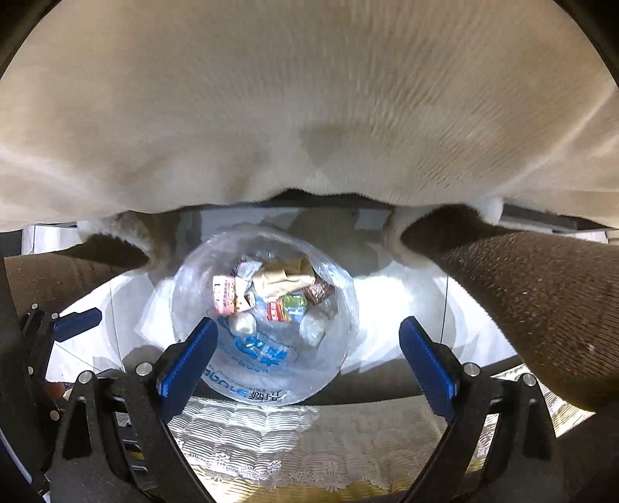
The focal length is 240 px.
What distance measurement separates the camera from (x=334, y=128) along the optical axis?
0.069 metres

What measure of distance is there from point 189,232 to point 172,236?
4.5 cm

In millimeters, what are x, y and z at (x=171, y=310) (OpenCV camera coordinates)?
(-177, 69, 271)

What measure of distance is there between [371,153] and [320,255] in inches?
7.33

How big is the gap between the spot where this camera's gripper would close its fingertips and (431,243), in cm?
19.3

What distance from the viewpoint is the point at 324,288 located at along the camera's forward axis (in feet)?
1.245

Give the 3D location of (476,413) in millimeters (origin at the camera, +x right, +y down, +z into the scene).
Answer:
(50, 46, 45)

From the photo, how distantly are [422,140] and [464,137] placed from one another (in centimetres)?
1.6

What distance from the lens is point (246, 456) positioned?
20.7cm

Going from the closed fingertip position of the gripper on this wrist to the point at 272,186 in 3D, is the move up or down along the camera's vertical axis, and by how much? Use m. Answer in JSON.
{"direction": "up", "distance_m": 0.074}

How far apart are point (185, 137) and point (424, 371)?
0.125 meters

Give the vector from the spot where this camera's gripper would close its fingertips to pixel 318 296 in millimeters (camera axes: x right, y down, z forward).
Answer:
(19, 27, 254)

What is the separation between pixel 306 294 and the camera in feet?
1.278

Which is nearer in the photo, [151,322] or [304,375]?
[304,375]

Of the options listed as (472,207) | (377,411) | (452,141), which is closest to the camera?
(452,141)

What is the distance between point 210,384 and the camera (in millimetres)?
276

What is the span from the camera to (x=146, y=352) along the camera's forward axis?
45.3cm

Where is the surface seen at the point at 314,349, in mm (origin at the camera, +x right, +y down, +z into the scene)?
(14, 156, 380)

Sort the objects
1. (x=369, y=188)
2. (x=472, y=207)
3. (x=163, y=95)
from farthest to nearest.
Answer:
1. (x=472, y=207)
2. (x=369, y=188)
3. (x=163, y=95)

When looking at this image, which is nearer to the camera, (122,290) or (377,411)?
(377,411)

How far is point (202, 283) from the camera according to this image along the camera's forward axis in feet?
1.105

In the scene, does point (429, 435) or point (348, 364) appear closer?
point (429, 435)

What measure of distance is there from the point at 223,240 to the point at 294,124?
0.243m

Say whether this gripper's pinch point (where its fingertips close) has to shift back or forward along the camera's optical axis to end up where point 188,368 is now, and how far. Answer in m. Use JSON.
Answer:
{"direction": "back", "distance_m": 0.050}

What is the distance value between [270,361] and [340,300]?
218 millimetres

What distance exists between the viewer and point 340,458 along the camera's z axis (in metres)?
0.205

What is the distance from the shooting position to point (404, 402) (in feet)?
1.048
